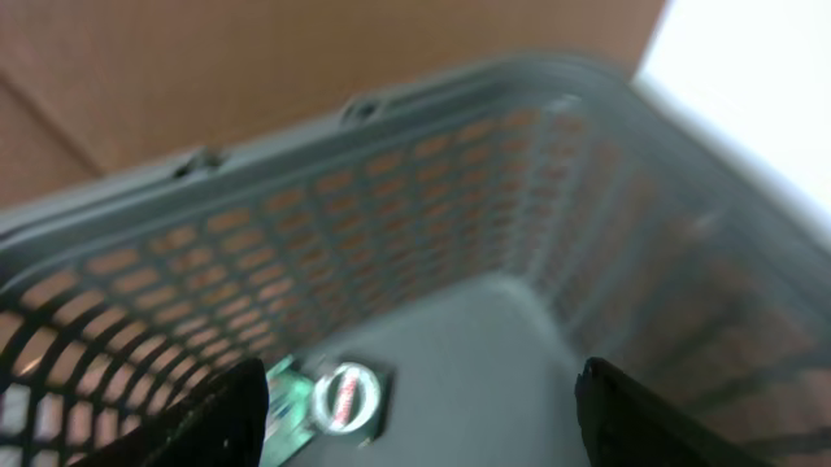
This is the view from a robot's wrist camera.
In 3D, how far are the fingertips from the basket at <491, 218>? Roughly 311 millimetres.
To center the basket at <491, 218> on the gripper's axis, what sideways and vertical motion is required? 68 millimetres right / 89 millimetres down.
